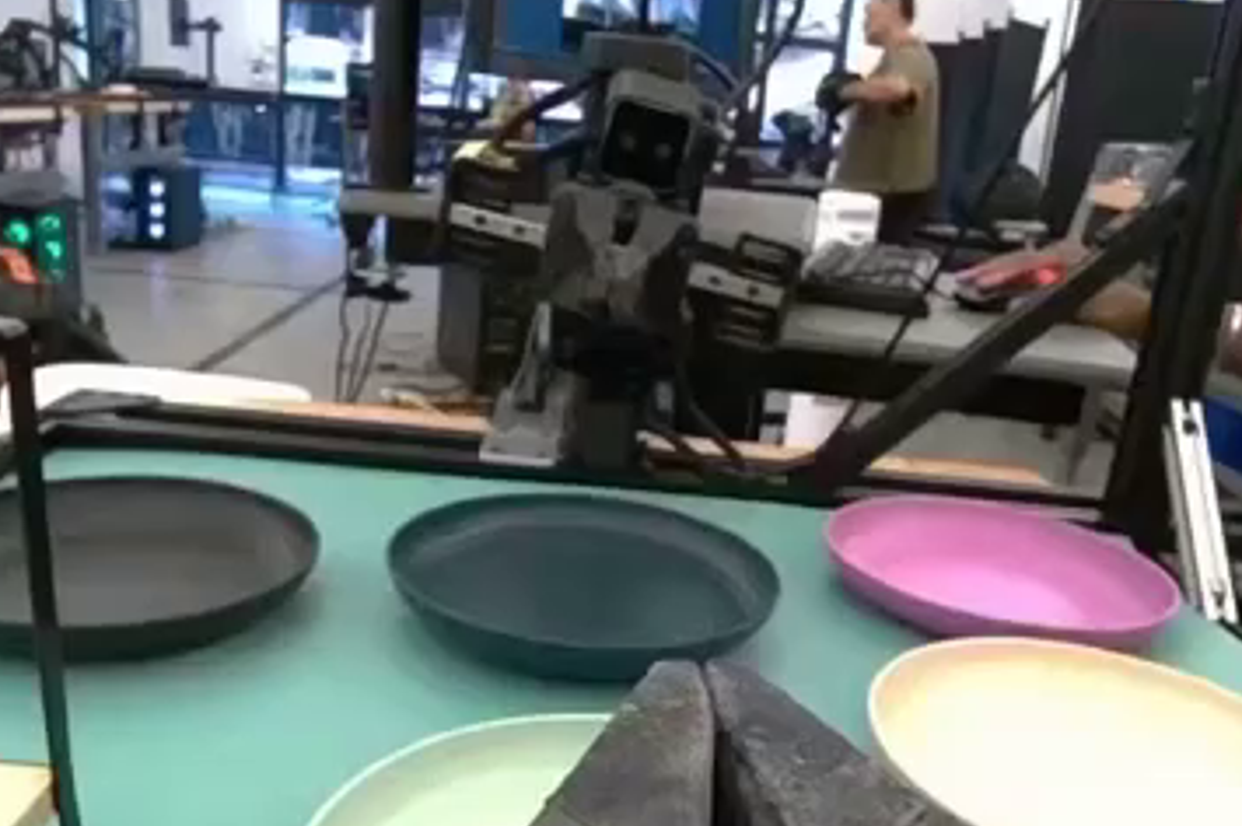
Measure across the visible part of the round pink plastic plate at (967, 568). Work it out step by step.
Real size: about 18.4 cm
Opposite edges: (839, 558), (1173, 585)
Size in the image = sqrt((1173 - 839)^2 + (585 - 558)^2) = 335 px
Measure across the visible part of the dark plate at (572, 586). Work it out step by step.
Real size: about 19.4 cm
Opposite edges: (395, 574), (775, 601)
Size in the image = sqrt((775 - 395)^2 + (601 - 574)^2) = 381 px
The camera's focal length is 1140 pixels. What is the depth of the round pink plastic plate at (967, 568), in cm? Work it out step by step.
Distance = focal length * real size / size in the image = 1140 * 18.4 / 335 = 62.6 cm
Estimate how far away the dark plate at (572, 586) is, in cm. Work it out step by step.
Distance = focal length * real size / size in the image = 1140 * 19.4 / 381 = 58.0 cm
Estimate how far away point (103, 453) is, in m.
0.723
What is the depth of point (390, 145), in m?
1.080
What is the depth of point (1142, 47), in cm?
309.7
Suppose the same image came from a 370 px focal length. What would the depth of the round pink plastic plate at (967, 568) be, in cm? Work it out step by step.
Distance = focal length * real size / size in the image = 370 * 18.4 / 335 = 20.3 cm
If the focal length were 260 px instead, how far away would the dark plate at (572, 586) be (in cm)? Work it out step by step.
Distance = focal length * real size / size in the image = 260 * 19.4 / 381 = 13.2 cm
